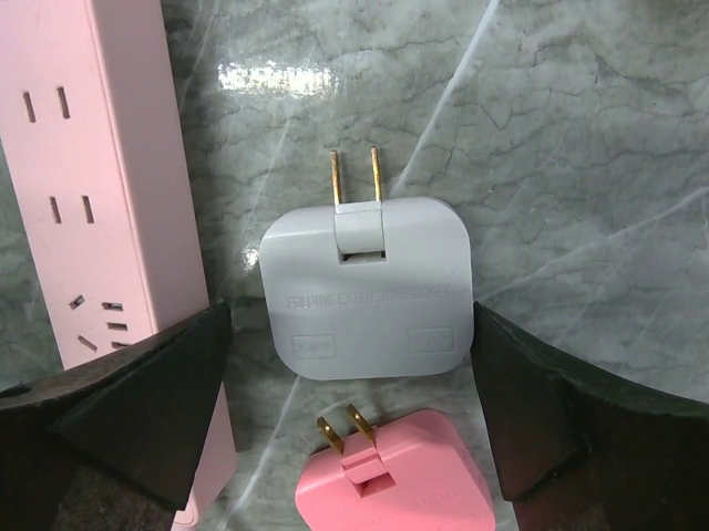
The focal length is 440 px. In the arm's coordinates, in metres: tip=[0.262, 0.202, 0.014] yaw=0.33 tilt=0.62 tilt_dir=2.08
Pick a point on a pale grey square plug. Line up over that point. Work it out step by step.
Pale grey square plug: at (366, 288)
Where the gripper would land: (347, 317)
Offset right in the image ≈ 0.008 m
Offset up in the image ≈ 0.014 m
Image right, in the arm's axes = (cos(yaw), sin(yaw)) = (cos(0.33), sin(0.33)) = (0.946, 0.324)
Image up, in the arm's axes = (-sin(yaw), cos(yaw)) = (-0.324, 0.946)
Move = offset right · image right + offset up · image up = 0.008 · (0.946, 0.324) + 0.014 · (-0.324, 0.946) = (0.003, 0.016) m
New position = tip + move = (0.262, 0.202) + (0.003, 0.016) = (0.265, 0.218) m
Length of the move = √(0.003² + 0.016²) = 0.016 m
Lined up already (within 0.02 m)? 0.016 < 0.02, so yes
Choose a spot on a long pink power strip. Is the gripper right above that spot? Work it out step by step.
Long pink power strip: at (105, 188)
Where the gripper would land: (347, 317)
Offset right in the image ≈ -0.059 m
Offset up in the image ≈ 0.046 m
Image right, in the arm's axes = (cos(yaw), sin(yaw)) = (cos(0.33), sin(0.33)) = (0.946, 0.324)
Image up, in the arm's axes = (-sin(yaw), cos(yaw)) = (-0.324, 0.946)
Move = offset right · image right + offset up · image up = -0.059 · (0.946, 0.324) + 0.046 · (-0.324, 0.946) = (-0.071, 0.024) m
New position = tip + move = (0.262, 0.202) + (-0.071, 0.024) = (0.191, 0.226) m
Length of the move = √((-0.071)² + 0.024²) = 0.075 m
Lined up (within 0.02 m)? 0.075 ≥ 0.02, so no
